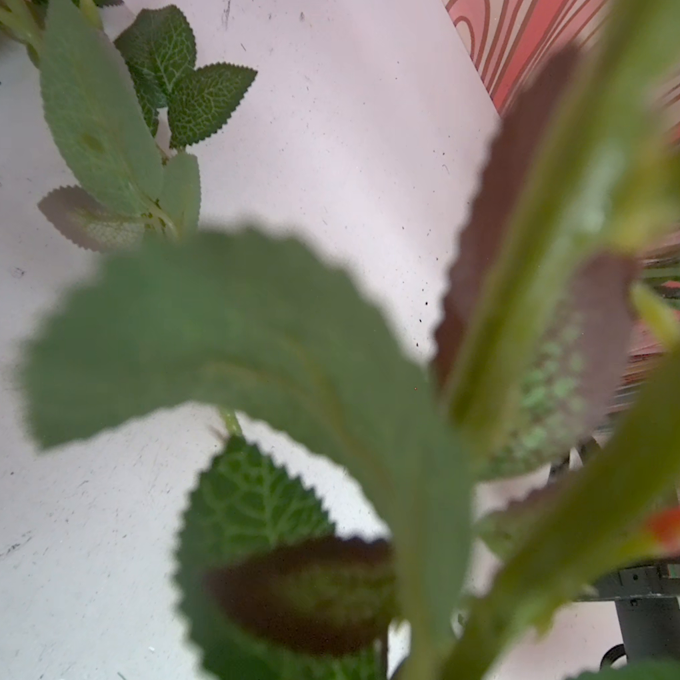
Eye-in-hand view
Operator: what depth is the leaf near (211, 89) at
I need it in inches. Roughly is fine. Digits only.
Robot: 6
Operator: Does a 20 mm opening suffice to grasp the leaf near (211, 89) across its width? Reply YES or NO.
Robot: NO
